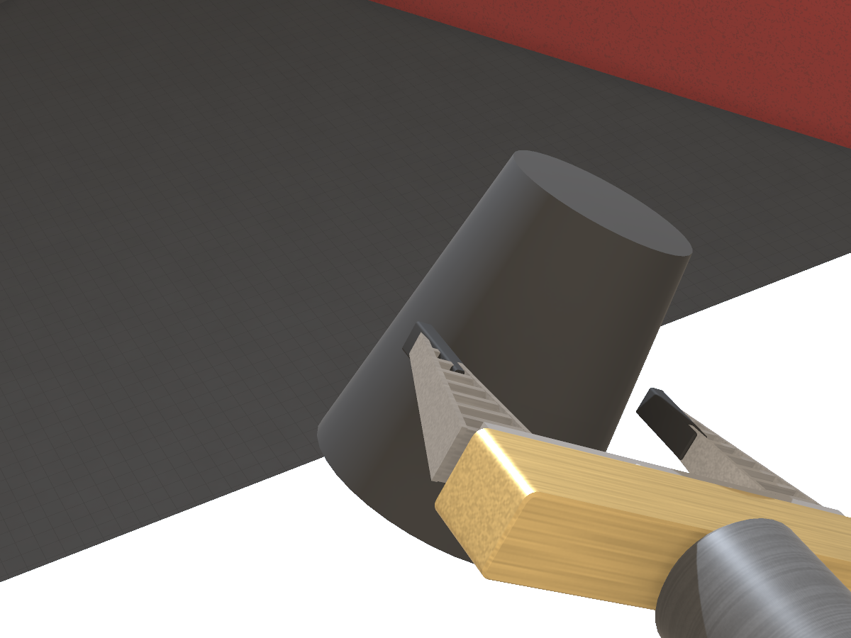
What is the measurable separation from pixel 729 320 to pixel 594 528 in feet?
1.97

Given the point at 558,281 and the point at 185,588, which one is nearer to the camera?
the point at 558,281

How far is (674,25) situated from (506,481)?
8.020 ft

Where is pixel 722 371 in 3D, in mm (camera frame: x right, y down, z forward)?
(161, 29, 967)

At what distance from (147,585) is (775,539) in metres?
0.49

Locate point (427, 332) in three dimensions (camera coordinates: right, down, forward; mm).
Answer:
(1, 4, 492)

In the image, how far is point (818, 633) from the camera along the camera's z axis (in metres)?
0.40

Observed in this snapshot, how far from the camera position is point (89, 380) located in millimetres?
2360

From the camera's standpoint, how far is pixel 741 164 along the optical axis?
267.0cm

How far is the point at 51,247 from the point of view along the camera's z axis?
262.0 cm

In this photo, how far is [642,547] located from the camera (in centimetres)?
42.9

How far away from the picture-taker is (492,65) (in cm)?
296.4

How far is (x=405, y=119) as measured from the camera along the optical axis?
111.97 inches

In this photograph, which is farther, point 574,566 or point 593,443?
point 593,443

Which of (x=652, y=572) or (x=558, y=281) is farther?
(x=558, y=281)

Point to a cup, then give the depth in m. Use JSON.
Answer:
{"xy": [521, 324], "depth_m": 0.498}

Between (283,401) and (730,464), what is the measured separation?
5.917 ft

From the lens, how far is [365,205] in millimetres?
2651
